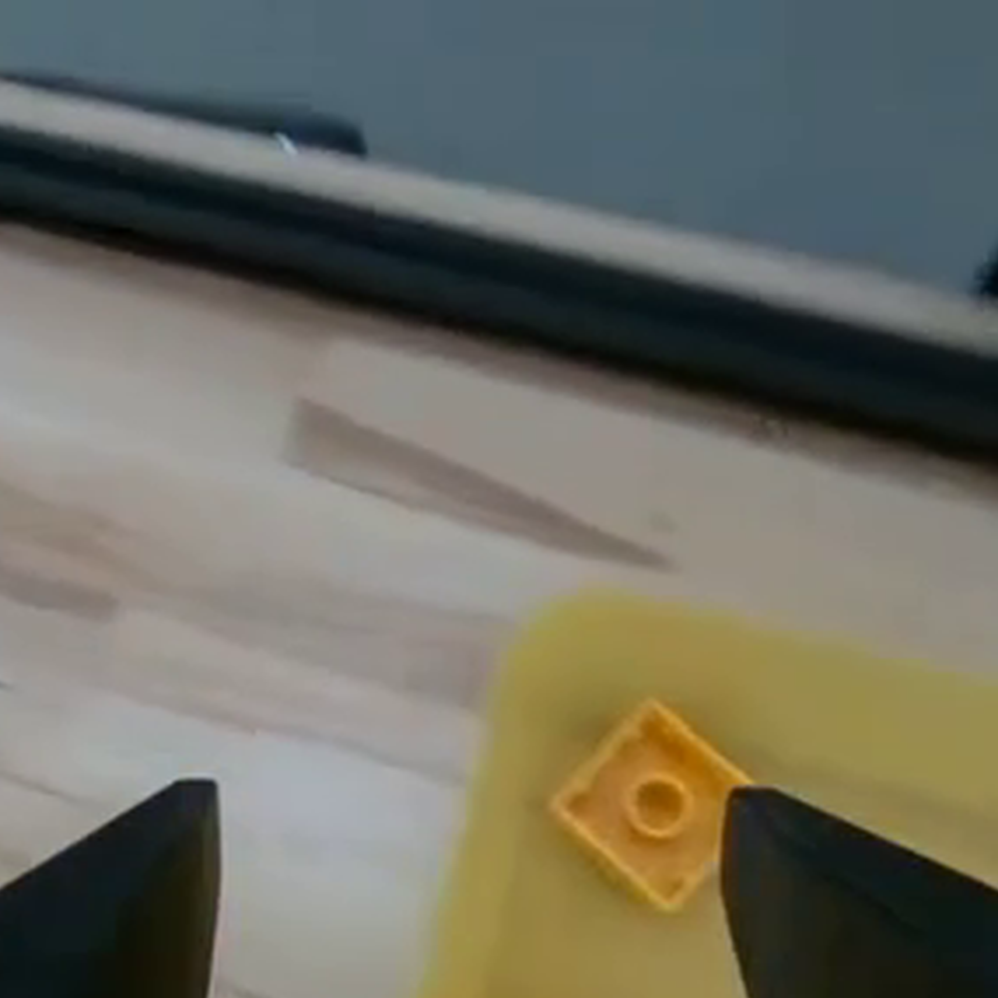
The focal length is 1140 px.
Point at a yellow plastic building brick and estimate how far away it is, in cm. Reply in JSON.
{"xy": [653, 786], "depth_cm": 25.1}
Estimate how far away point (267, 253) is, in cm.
29.9
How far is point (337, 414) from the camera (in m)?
0.296
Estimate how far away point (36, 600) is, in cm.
29.2
